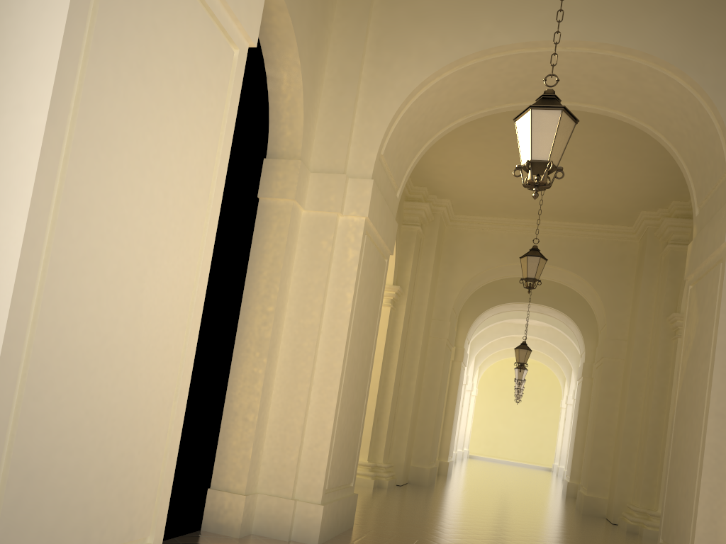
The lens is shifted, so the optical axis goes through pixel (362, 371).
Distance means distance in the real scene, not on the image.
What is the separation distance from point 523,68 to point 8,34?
6012 mm

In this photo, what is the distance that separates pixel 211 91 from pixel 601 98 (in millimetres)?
5630

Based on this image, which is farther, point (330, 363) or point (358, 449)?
point (358, 449)

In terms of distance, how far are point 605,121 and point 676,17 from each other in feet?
11.9

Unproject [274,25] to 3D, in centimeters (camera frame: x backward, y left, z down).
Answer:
(-608, 87, -338)

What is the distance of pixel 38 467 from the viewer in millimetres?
2584

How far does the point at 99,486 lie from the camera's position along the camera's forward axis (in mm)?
2986

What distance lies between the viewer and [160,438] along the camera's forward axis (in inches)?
136

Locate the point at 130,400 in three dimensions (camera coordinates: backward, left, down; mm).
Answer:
(-3132, 1175, 149)

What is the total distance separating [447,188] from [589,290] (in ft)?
14.2

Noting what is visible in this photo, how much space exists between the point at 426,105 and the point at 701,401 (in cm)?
445

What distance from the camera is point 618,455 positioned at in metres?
13.2

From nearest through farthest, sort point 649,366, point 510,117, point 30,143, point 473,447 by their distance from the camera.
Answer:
point 30,143 < point 510,117 < point 649,366 < point 473,447

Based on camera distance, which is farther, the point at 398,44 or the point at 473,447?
the point at 473,447

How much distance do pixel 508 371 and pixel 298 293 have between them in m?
35.4

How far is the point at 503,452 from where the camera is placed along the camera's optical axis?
40232 millimetres

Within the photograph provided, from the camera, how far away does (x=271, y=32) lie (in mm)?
6147

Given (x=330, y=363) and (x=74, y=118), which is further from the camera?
(x=330, y=363)

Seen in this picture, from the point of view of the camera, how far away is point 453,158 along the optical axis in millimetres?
11985

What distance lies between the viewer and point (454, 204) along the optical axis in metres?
14.4

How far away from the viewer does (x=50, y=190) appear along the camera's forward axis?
2.45m

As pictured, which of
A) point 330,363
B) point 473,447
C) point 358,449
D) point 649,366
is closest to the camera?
point 330,363

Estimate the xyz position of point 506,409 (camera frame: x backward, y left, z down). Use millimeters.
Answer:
(-40480, -9360, 2532)
